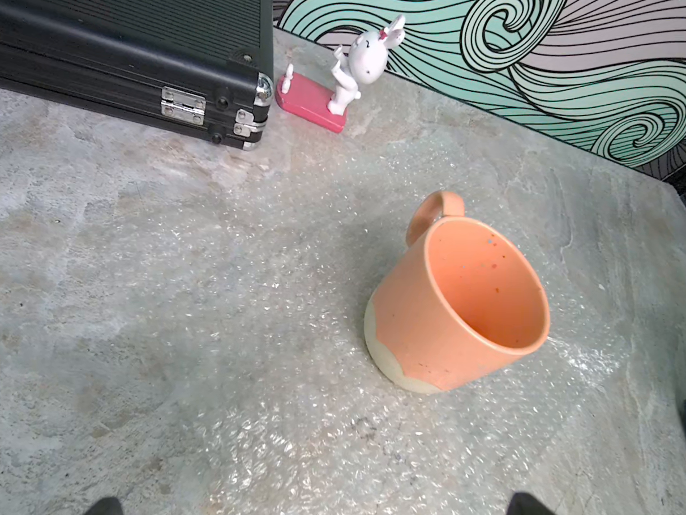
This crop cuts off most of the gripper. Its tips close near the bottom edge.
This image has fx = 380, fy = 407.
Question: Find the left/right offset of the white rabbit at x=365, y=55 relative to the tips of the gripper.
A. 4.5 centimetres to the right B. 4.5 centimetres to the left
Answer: A

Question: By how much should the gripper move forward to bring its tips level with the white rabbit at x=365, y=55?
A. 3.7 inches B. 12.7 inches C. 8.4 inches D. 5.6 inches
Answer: B

